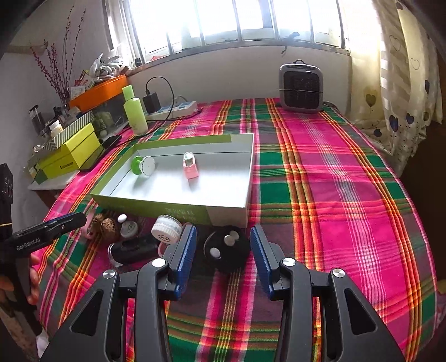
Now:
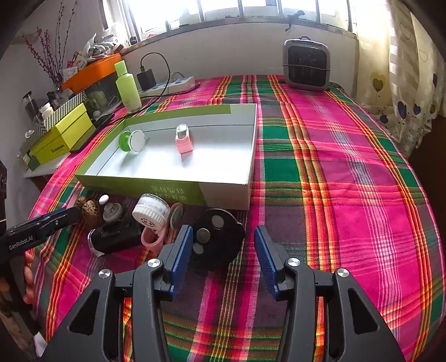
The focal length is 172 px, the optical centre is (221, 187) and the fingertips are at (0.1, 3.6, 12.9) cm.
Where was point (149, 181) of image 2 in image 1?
[163, 204]
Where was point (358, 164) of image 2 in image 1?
[345, 183]
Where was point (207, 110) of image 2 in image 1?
[210, 139]
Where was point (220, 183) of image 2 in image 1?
[223, 207]
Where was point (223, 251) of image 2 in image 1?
[226, 260]
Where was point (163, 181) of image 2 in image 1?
[175, 204]
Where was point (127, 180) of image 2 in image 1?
[141, 202]
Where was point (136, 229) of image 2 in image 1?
[153, 244]
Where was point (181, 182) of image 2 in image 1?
[191, 206]
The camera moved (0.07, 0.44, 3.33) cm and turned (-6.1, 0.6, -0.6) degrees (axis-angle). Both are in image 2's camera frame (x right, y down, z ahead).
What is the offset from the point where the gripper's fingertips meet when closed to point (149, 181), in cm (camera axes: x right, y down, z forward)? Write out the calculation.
Match in image 1: (163, 204)
Lens distortion: too large to triangulate
Estimated depth: about 14.5 cm
Right of the camera: about -6.5 cm
Down from the camera: about -0.5 cm
Offset = (right, down, depth) - fingertips = (-6.5, -0.5, 14.5) - (0.1, 3.6, 12.9) = (-6.6, -4.1, 1.6) cm
Would the fingertips close on that exact spot? no
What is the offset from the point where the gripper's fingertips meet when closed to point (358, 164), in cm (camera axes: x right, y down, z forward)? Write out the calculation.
Match in image 1: (345, 183)
Lens distortion: too large to triangulate
Estimated depth: about 16.2 cm
Right of the camera: about 17.1 cm
Down from the camera: about -2.9 cm
Offset = (right, down, depth) - fingertips = (17.1, -2.9, 16.2) - (0.1, 3.6, 12.9) = (17.0, -6.5, 3.3) cm
Would the fingertips close on that exact spot? no
